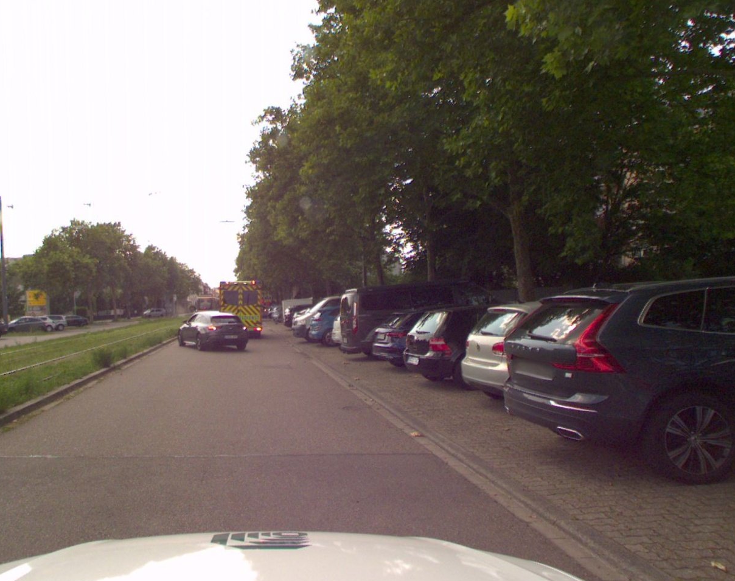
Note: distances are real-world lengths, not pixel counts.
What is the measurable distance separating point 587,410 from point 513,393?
0.95 metres

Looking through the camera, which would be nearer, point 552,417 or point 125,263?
point 552,417

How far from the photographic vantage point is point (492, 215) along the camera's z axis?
29331 mm

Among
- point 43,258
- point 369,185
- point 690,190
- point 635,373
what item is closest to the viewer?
point 635,373

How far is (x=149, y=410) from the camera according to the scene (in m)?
8.40

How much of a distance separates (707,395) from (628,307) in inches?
39.3

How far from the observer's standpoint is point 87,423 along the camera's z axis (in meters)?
7.35

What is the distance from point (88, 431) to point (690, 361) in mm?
6289

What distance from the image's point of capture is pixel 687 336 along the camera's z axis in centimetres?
548

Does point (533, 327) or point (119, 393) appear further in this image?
point (119, 393)

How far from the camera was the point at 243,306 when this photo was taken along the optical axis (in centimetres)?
2921

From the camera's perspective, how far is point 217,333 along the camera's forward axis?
2048cm

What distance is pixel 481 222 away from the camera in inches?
1382

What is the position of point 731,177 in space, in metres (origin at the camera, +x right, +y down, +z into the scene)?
(11.13, -3.51, 21.53)

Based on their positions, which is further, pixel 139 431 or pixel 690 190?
pixel 690 190

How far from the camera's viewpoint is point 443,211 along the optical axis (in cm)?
3375

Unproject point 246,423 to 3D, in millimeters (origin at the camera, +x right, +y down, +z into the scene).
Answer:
(-1666, 1767, 7744)

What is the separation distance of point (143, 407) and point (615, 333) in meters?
6.57

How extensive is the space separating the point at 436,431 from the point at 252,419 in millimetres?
2501

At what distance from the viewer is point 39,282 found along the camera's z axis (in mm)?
51242

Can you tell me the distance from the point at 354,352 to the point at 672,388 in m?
11.8

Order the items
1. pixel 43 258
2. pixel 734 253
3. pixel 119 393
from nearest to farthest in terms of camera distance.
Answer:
pixel 119 393, pixel 734 253, pixel 43 258

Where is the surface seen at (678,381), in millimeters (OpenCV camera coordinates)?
(2552, 772, 5641)
